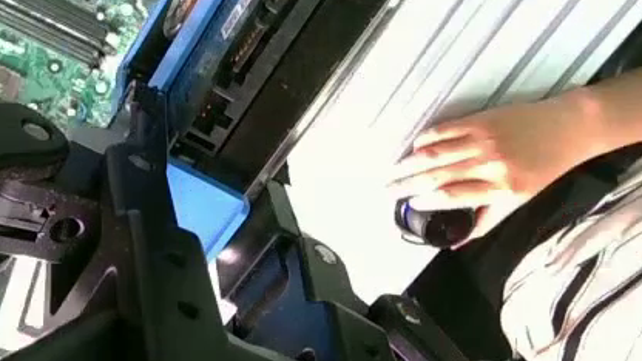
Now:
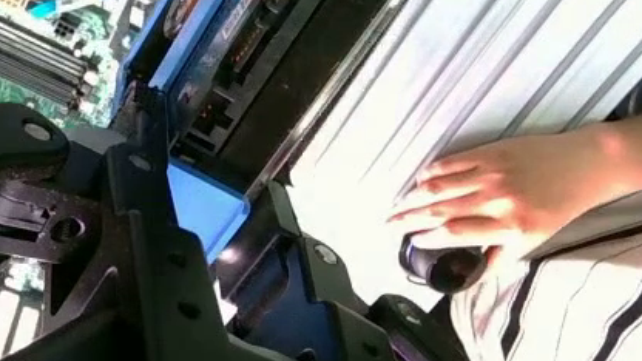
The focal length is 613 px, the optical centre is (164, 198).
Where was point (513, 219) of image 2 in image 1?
[504, 181]
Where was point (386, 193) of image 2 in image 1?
[383, 161]
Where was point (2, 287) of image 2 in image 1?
hidden
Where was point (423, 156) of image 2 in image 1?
[418, 120]
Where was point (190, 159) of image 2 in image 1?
moved
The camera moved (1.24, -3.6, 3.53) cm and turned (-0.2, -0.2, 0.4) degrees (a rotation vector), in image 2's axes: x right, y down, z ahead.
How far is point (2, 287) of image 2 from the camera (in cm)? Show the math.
Match in image 1: hidden, so can't triangulate
Depth ≈ 52.2 cm
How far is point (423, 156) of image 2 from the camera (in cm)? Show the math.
Match in image 1: (418, 120)
Lens distortion: small
With the camera's turn undone = (418, 120) rotated by (0.2, 0.2, -0.4) degrees = (420, 116)
Disparity in y = 116 - 156 = -40 px
Pixels from centre = 116 - 198 = -82 px
Depth = (focal length · move down - pixels from centre · move ahead) / disparity = (613 · (-3.6) - (-82) · 3.53) / (-40) = (-2206.8 - (-289.46)) / (-40) = -1917.34 / (-40) = 47.9 cm
